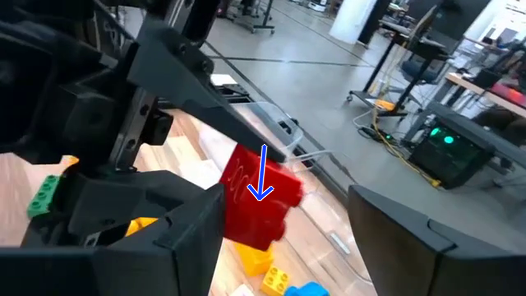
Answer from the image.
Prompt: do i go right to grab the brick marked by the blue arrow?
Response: no

